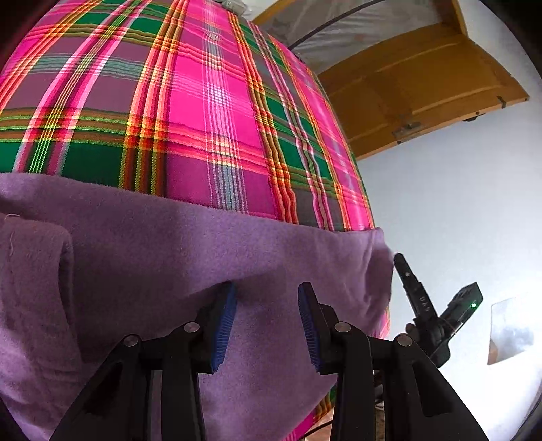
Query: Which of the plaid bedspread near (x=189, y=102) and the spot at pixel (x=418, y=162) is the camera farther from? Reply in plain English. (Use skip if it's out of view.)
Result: The spot at pixel (x=418, y=162), it's more distant.
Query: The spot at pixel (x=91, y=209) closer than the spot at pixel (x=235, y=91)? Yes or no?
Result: Yes
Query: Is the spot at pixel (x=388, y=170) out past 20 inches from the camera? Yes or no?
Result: Yes
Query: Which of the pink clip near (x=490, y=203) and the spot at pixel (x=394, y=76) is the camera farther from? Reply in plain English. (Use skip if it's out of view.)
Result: skip
